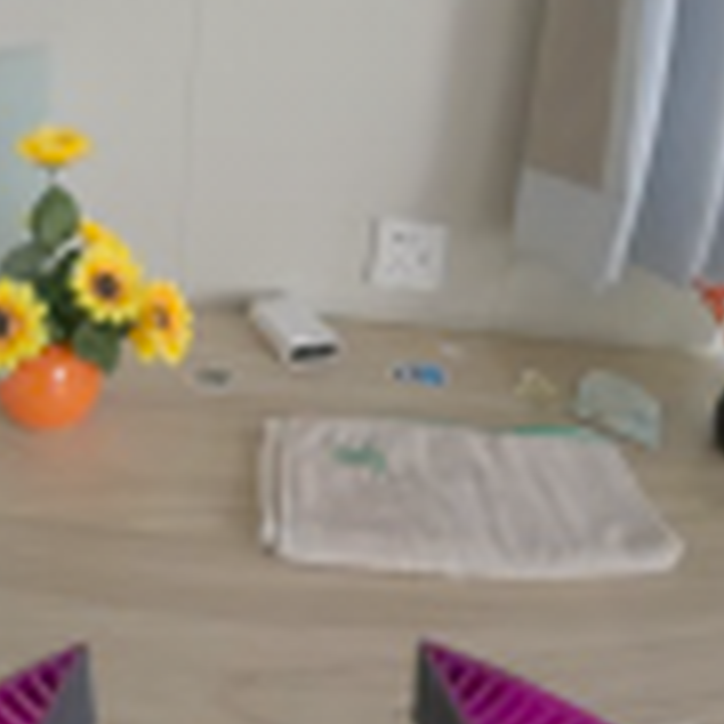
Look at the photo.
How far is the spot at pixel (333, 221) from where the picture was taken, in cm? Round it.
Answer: ~85 cm.
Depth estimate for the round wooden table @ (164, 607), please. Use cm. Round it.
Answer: ~46 cm.
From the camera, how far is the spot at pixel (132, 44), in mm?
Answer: ~704 mm.
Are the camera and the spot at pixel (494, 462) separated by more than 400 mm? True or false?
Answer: True.
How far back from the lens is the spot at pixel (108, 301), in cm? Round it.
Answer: ~51 cm.
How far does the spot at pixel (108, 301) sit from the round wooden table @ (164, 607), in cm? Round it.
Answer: ~23 cm.
